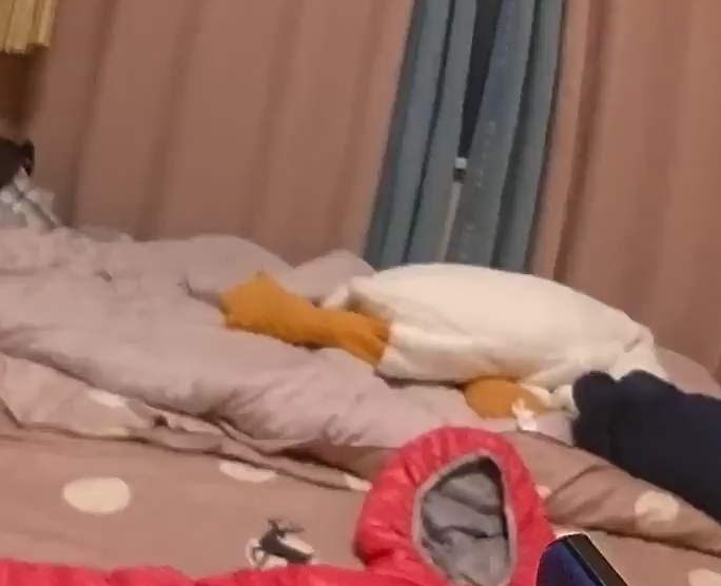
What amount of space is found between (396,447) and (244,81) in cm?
111.9

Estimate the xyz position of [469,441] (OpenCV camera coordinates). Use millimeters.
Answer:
(121, 158, 691)

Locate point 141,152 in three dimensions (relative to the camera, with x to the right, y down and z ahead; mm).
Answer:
(-555, -373, 1595)

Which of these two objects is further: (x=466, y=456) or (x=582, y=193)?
(x=582, y=193)

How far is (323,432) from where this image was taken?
0.75m

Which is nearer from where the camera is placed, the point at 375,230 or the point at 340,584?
the point at 340,584

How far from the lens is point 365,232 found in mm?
1566

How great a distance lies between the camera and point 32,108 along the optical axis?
1.59 m

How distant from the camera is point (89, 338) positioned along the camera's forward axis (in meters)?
0.87

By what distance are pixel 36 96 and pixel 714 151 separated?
176.9 centimetres

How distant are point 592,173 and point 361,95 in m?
0.57

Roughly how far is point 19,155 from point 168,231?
1.422 ft

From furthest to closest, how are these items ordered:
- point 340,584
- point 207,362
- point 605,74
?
point 605,74, point 207,362, point 340,584

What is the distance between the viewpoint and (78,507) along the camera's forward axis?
0.55 m

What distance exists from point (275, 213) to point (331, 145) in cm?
21.6

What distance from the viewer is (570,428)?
2.720 ft

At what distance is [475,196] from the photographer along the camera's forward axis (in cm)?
151.2

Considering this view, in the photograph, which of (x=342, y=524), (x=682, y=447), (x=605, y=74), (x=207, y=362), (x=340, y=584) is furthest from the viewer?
(x=605, y=74)

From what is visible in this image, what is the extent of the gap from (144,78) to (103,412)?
1.10 meters

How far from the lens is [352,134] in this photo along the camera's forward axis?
153.3 centimetres

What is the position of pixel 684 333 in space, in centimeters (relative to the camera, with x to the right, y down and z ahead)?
(81.4, 8.3, 148.6)

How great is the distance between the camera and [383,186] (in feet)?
5.06

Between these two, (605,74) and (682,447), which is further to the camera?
(605,74)
